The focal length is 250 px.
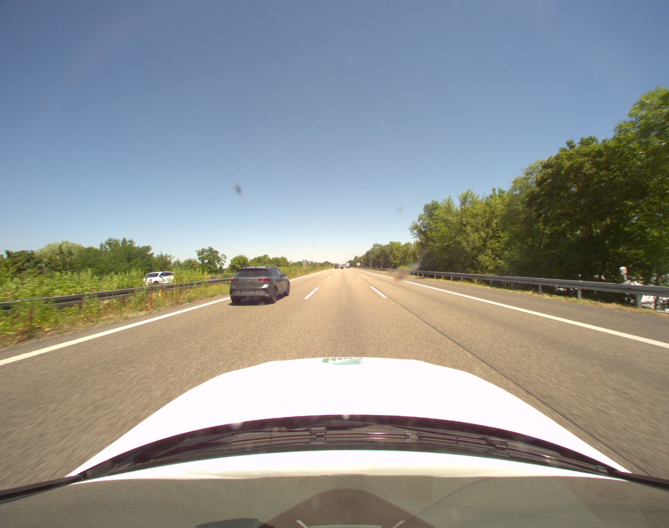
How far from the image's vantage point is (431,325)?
6.35 metres

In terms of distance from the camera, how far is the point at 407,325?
6.30 m

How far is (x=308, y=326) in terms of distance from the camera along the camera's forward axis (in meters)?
6.43

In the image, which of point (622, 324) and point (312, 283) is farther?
point (312, 283)

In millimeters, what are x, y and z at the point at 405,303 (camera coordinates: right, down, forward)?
(2673, 1630, 10031)

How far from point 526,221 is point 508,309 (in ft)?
34.3

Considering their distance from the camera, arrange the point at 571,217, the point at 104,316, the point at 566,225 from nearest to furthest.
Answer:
1. the point at 104,316
2. the point at 566,225
3. the point at 571,217

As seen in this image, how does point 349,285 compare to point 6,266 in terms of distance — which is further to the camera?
point 6,266

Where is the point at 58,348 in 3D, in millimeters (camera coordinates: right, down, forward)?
(-5503, 1660, 4918)

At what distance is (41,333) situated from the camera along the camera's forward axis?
5.95 meters

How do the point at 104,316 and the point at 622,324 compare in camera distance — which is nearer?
the point at 622,324

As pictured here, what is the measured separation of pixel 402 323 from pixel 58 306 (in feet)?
31.4

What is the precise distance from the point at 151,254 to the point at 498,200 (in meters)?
47.3

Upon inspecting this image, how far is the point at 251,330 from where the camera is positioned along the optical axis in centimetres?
599

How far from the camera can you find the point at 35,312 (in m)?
5.83

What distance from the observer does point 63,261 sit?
29964mm

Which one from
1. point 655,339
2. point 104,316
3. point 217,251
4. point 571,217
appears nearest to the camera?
point 655,339

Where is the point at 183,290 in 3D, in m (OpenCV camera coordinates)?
(-7.45, 1.33, 11.95)

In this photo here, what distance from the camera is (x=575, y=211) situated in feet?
42.4

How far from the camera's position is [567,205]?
12710 mm

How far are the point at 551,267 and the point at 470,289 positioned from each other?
195 inches

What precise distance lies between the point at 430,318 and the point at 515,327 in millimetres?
1955

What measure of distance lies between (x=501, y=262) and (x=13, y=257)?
46.5m
